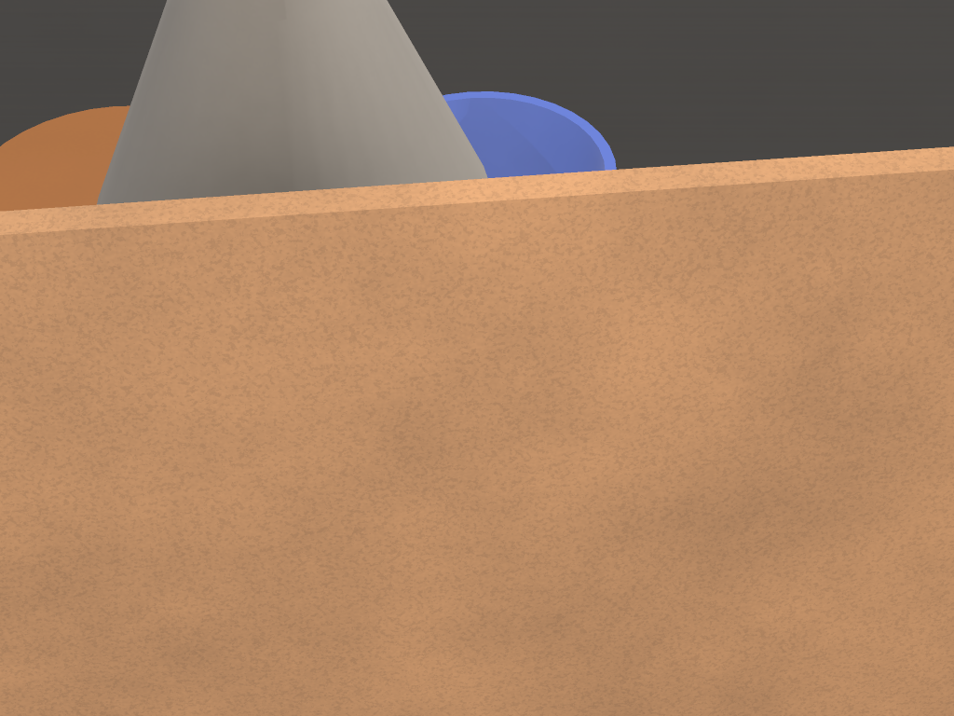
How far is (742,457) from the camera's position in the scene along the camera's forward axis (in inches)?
13.10

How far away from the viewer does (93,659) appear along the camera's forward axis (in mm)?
355

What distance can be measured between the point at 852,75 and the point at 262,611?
0.608 metres

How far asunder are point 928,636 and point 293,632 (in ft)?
0.444

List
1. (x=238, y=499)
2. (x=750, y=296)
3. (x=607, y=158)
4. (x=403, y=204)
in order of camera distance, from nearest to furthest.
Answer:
(x=403, y=204)
(x=750, y=296)
(x=238, y=499)
(x=607, y=158)

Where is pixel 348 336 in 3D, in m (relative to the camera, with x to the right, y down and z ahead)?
(-0.022, -0.004, 0.302)

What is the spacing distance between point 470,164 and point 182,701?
12.8cm

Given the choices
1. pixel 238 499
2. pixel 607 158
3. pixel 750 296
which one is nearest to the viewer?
pixel 750 296

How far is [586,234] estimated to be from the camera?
0.291m

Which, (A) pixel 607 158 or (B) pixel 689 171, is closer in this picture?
(B) pixel 689 171

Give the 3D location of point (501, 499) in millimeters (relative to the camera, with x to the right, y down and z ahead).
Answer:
(5, 27, 334)

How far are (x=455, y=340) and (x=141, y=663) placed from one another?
10.5 cm

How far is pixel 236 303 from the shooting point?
0.294 metres

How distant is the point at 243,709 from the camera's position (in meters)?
0.372

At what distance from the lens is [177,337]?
0.298m

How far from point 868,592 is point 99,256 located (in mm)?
175

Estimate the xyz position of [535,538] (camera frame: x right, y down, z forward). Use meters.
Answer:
(0.011, 0.035, 0.343)

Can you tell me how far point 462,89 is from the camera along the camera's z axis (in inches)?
35.00

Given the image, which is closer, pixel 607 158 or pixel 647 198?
pixel 647 198

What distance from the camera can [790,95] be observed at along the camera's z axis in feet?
2.916

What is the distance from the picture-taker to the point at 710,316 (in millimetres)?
307

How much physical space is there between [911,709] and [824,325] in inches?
4.93
